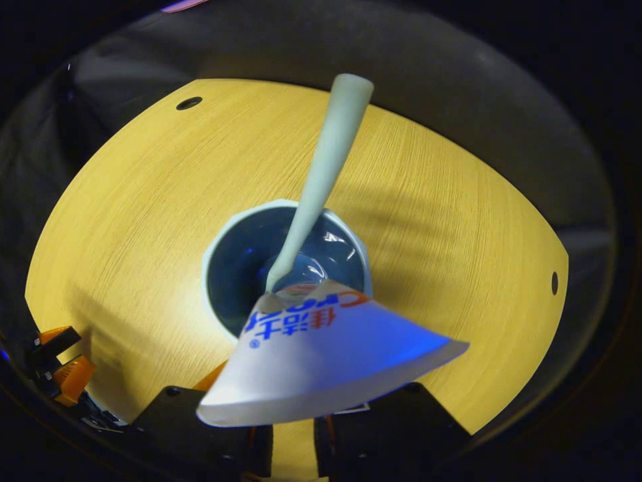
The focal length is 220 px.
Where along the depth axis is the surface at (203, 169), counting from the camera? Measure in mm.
217 mm.
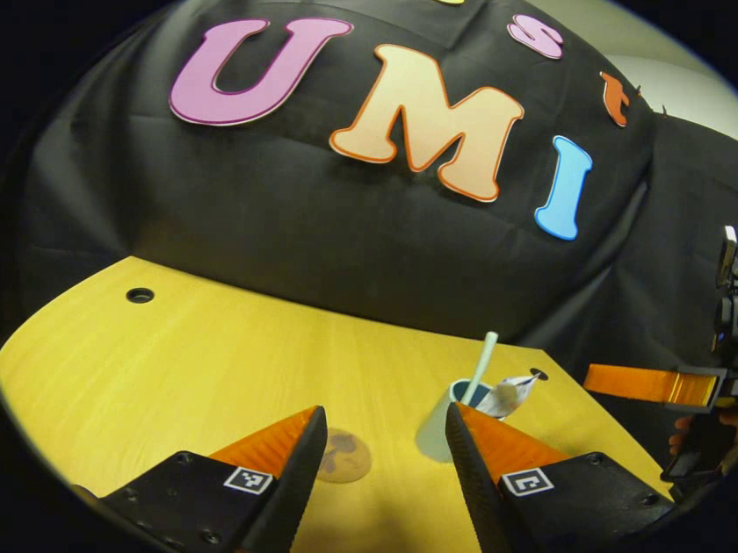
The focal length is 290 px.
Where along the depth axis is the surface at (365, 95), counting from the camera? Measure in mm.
400 mm.
